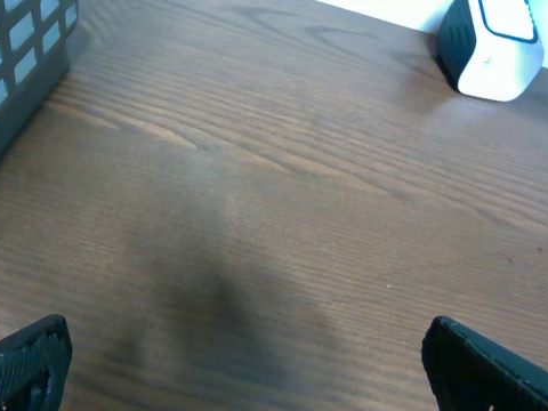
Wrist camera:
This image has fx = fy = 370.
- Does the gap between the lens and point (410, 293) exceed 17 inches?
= Nope.
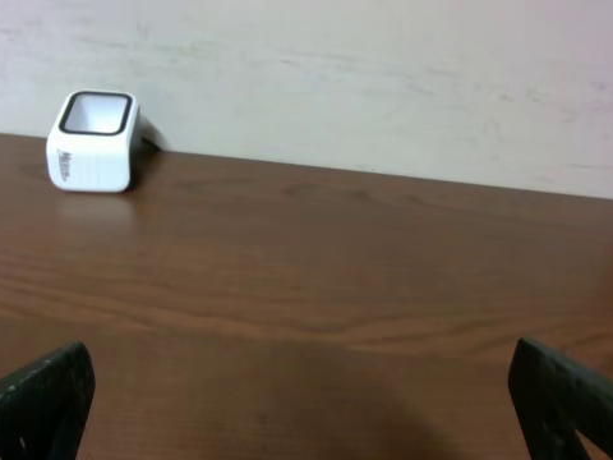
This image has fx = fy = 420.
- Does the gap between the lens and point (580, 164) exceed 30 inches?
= Nope.
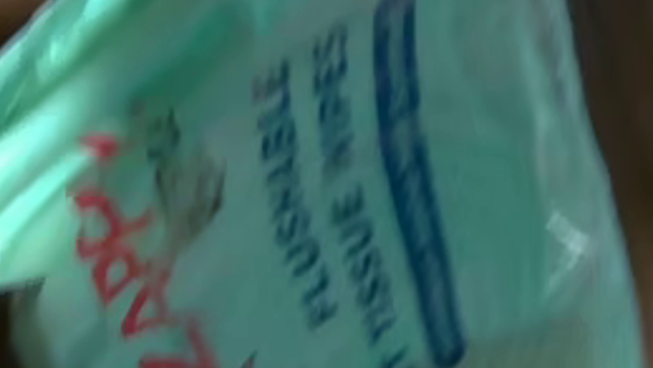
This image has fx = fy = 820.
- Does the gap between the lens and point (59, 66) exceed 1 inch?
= Yep.
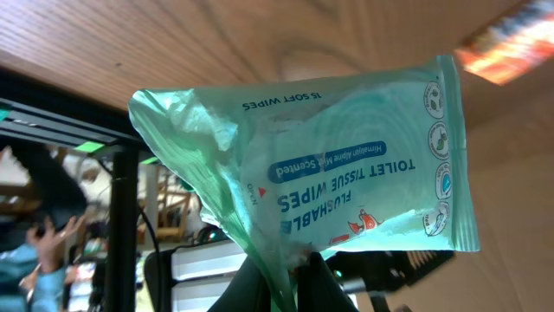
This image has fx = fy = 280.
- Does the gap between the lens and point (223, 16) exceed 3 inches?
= Yep.
